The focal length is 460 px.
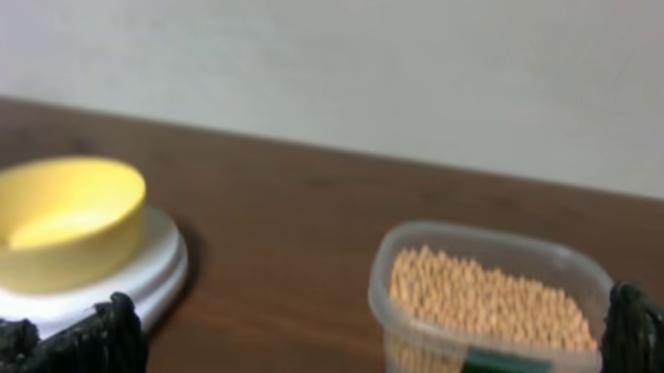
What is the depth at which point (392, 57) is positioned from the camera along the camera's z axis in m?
0.567

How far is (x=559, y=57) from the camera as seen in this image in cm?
51.9

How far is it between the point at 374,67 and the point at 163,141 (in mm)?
300

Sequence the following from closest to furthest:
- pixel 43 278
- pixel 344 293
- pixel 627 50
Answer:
pixel 43 278 < pixel 344 293 < pixel 627 50

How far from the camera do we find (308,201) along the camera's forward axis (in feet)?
1.681

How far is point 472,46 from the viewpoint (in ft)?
1.763

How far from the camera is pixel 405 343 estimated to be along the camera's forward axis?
0.274m

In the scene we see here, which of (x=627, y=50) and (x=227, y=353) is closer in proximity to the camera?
(x=227, y=353)

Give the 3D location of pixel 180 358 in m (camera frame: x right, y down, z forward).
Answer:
(-0.101, 0.116, 0.321)

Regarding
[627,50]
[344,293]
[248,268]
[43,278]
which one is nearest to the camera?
[43,278]

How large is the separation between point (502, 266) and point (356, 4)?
362 millimetres

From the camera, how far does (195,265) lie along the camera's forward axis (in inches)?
16.10

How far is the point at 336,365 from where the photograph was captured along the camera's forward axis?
1.042 feet

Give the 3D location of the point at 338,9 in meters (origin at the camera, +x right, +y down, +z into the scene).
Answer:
(0.009, -0.215, 0.557)

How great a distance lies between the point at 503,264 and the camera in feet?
1.112

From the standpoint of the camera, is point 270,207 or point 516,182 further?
point 516,182

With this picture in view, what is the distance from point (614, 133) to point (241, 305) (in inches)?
18.87

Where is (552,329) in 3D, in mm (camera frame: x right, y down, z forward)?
(138, 90, 281)

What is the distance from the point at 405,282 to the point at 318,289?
3.90 inches

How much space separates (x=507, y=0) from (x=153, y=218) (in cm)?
43.5

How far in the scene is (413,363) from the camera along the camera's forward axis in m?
0.281

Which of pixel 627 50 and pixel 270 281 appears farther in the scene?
pixel 627 50

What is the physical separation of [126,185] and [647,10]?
549 mm
